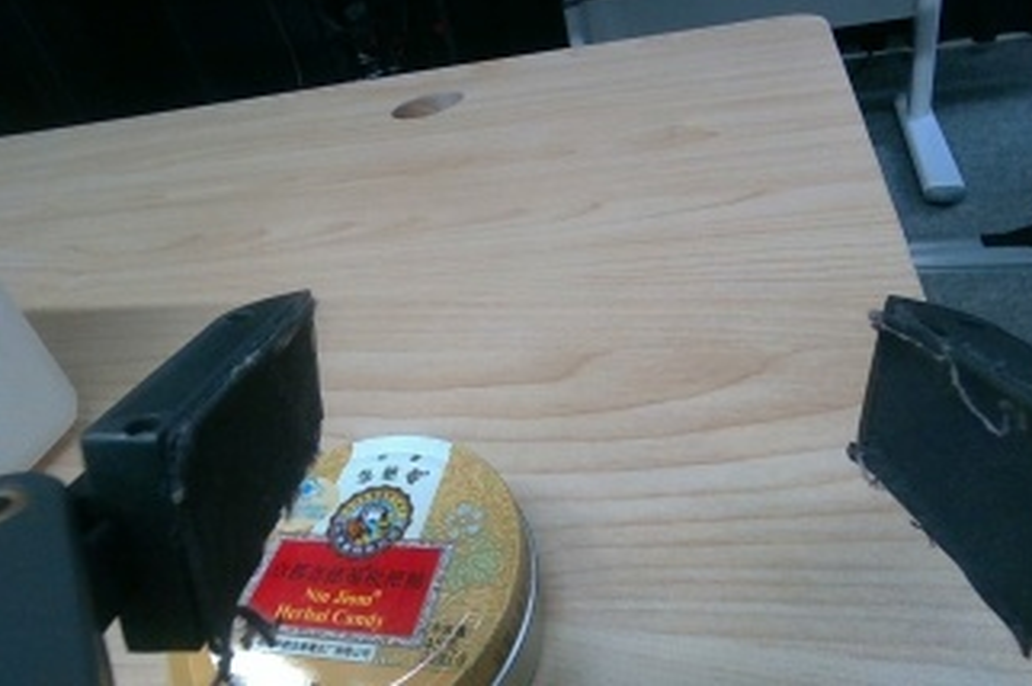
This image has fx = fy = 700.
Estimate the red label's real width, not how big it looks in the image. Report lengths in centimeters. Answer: Around 1.4cm
